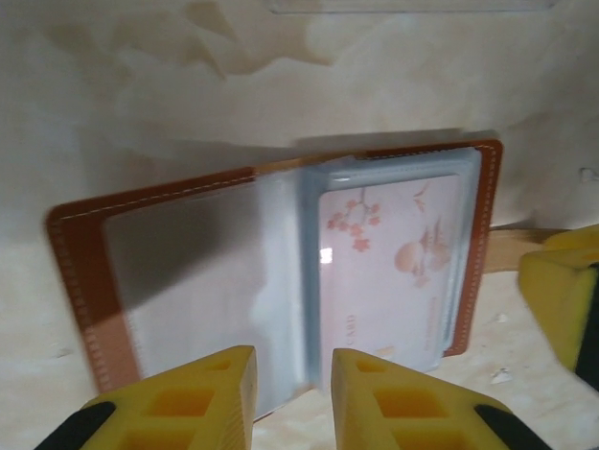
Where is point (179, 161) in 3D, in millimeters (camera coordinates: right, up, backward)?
(-38, 20, -118)

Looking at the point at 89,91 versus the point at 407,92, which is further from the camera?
the point at 407,92

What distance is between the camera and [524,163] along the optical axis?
0.16m

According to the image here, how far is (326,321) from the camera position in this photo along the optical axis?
0.14m

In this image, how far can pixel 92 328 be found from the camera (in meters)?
0.12

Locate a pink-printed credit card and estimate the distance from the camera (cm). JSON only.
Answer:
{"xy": [394, 263], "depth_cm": 14.0}

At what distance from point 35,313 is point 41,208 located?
0.04 m

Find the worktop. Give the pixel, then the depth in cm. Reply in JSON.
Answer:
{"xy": [135, 109], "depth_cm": 10.9}

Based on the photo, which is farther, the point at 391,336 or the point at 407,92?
the point at 391,336

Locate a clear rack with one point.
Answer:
(403, 2)

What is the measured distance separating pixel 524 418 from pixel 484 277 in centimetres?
12.5

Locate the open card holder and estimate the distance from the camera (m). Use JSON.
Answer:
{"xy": [82, 272], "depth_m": 0.118}

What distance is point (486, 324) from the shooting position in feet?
0.63

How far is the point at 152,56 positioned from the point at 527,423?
0.29m

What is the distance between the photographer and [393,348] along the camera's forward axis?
158 millimetres

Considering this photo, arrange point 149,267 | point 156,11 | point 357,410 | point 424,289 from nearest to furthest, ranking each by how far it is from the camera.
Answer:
point 357,410
point 156,11
point 149,267
point 424,289

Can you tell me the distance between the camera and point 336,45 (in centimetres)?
12.0

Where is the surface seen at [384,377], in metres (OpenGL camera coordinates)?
(0.017, -0.030, -0.074)

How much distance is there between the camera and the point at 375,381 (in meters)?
0.07

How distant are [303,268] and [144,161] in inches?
2.57

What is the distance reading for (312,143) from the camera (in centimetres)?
12.9
